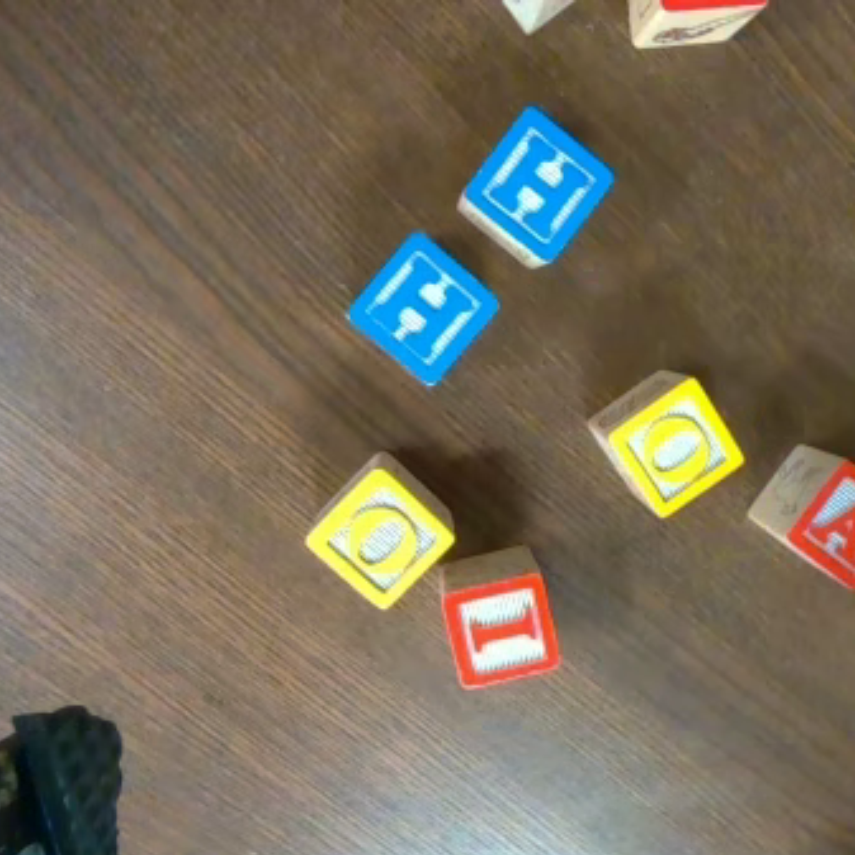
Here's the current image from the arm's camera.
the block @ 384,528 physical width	33mm
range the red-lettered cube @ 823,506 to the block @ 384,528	128mm
